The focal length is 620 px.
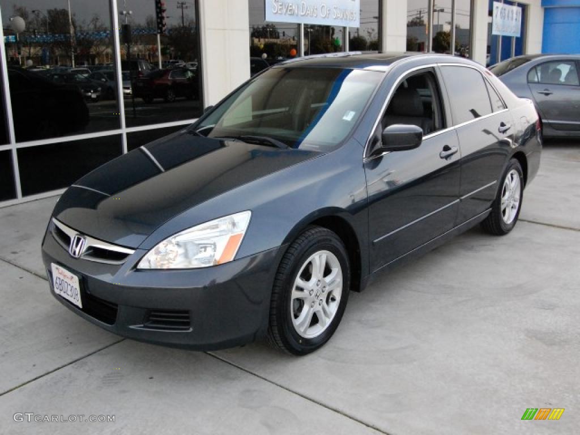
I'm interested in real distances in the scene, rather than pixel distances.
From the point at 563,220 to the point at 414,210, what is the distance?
286cm

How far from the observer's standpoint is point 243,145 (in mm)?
3949

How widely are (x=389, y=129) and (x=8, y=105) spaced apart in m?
4.66

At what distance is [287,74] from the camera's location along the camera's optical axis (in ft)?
15.1

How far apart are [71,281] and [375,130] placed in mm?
1989

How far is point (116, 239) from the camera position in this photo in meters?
3.11

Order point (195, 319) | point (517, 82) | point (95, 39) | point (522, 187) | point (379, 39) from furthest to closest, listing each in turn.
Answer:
point (379, 39)
point (517, 82)
point (95, 39)
point (522, 187)
point (195, 319)

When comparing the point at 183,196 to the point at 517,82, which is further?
the point at 517,82

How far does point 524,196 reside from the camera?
7.25 meters

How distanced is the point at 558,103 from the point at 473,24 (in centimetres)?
682

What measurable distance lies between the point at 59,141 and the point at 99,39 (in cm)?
141

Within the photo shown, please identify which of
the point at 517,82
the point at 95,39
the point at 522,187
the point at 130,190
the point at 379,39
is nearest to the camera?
the point at 130,190

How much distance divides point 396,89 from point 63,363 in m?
2.67

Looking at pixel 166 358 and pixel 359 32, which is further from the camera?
pixel 359 32

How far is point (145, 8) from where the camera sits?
8156 mm

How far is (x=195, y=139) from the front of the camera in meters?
4.28

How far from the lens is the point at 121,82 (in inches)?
310

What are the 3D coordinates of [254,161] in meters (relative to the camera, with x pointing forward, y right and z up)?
(3.63, -0.21, 0.33)

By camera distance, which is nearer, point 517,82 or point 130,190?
point 130,190

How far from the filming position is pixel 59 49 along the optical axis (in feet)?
23.5

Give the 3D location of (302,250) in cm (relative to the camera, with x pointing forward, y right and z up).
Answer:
(325, 6, -17)

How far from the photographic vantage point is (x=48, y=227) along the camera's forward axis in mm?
3725

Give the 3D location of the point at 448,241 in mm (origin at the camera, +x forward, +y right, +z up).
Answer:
(5129, 1309, -198)
